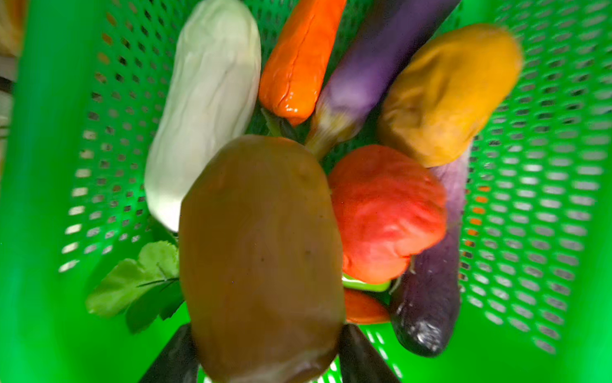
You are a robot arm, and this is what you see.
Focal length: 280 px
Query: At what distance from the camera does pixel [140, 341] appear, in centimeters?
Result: 13.2
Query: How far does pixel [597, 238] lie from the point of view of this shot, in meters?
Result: 0.153
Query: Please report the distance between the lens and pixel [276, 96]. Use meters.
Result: 0.159
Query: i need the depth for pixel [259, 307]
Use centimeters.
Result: 7.5
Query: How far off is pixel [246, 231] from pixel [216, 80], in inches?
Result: 3.6
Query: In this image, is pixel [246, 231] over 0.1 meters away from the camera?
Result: No.
